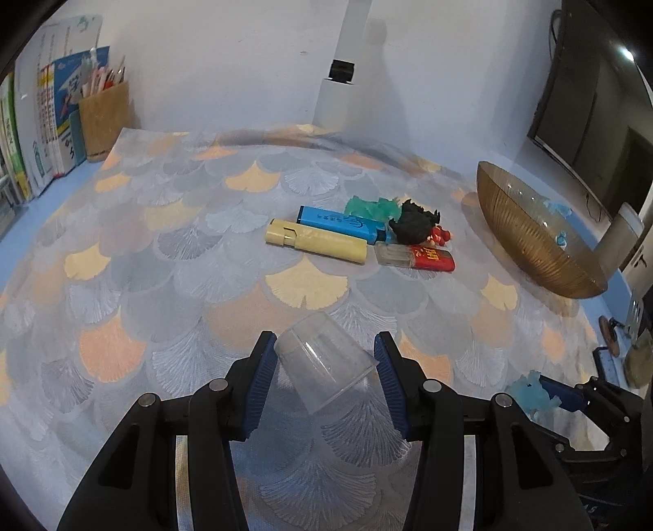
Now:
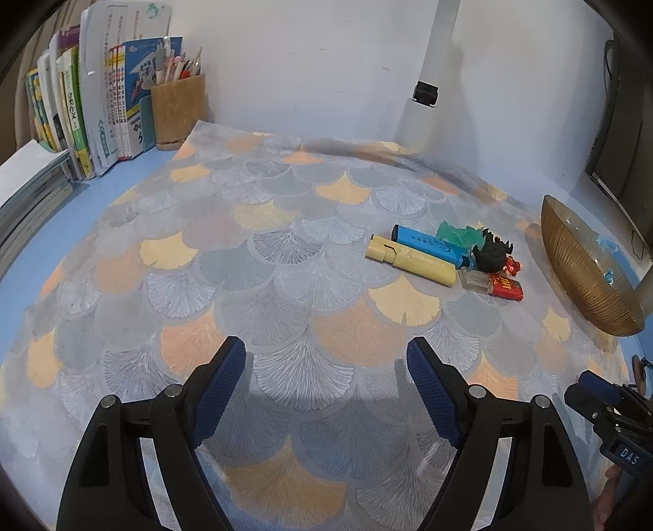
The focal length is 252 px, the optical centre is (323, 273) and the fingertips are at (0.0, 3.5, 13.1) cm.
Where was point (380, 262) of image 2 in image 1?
[281, 246]
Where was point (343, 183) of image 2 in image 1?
[252, 171]
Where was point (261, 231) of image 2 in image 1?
[166, 230]
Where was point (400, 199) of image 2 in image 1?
[311, 180]
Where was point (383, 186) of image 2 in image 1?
[294, 169]
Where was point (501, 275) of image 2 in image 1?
[425, 246]
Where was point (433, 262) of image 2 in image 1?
[340, 239]
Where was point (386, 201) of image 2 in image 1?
[296, 183]
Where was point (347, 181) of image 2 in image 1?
[257, 169]
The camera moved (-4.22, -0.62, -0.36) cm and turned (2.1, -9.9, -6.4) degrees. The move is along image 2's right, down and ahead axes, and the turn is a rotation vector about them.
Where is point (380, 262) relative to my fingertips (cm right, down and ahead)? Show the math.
Match in image 1: (281, 246)
Lens distortion: small
Without the rotation = (281, 246) rotated by (-2.1, 9.9, 6.4) degrees = (328, 254)
Parallax in x = 328 - 380 = -52 px
Pixels from centre = 328 - 323 = 5 px
Depth = (focal length × move right - pixels from centre × move ahead) / parallax = (252 × (-4.22) - 5 × (-0.36)) / (-52) = (-1063.44 - (-1.8)) / (-52) = -1061.64 / (-52) = 20.4 cm
Right of the camera = (x - centre x) × depth / focal length = (380 - 323) × 20.4 / 252 = 4.6 cm
Down from the camera = (y - centre y) × depth / focal length = (262 - 273) × 20.4 / 252 = -0.9 cm
Offset = (right, down, depth) - fingertips = (4.6, -0.9, 20.4) - (0.0, 3.5, 13.1) = (4.6, -4.4, 7.3) cm
Between the fingers? no
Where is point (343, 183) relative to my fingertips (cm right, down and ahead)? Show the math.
Match in image 1: (252, 171)
Lens distortion: too large to triangulate
Depth ≈ 26.8 cm
Right of the camera ≈ 2.2 cm
Down from the camera ≈ -10.0 cm
Offset = (right, down, depth) - fingertips = (2.2, -10.0, 26.8) - (0.0, 3.5, 13.1) = (2.2, -13.5, 13.7) cm
Between the fingers? no
